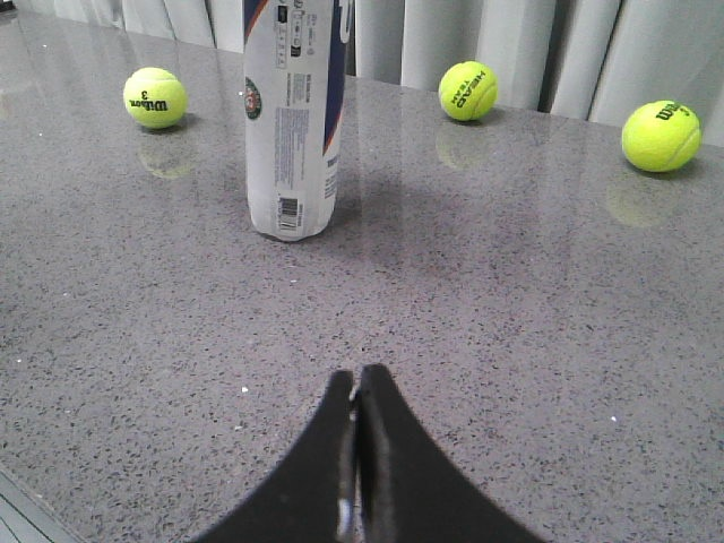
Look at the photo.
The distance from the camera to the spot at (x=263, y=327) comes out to 381 mm.
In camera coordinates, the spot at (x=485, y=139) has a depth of 620 mm.
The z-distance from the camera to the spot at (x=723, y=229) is 466 mm.
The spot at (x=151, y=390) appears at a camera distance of 339 mm.
